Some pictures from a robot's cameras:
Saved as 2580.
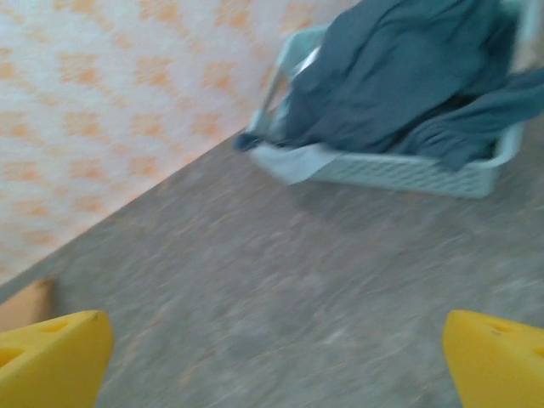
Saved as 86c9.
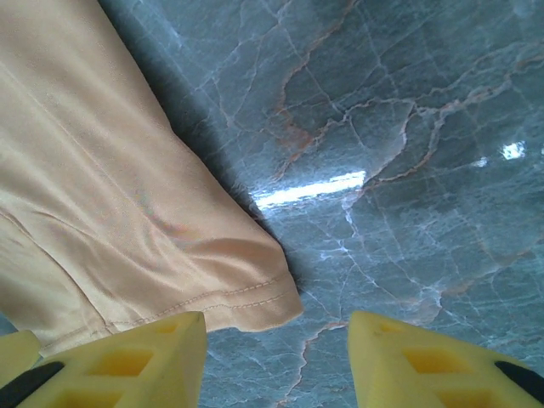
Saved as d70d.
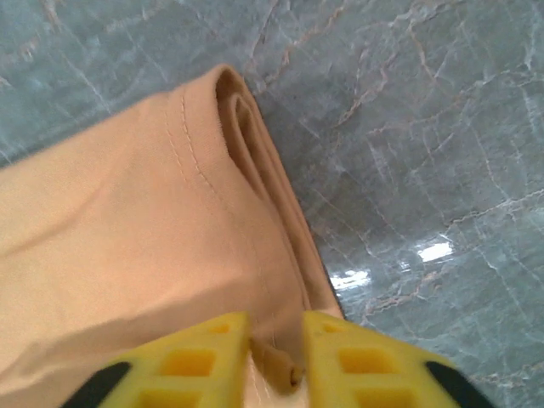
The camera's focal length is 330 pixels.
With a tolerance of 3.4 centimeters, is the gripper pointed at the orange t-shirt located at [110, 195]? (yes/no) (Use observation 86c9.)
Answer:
No
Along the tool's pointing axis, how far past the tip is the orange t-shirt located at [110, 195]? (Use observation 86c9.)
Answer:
5.7 centimeters
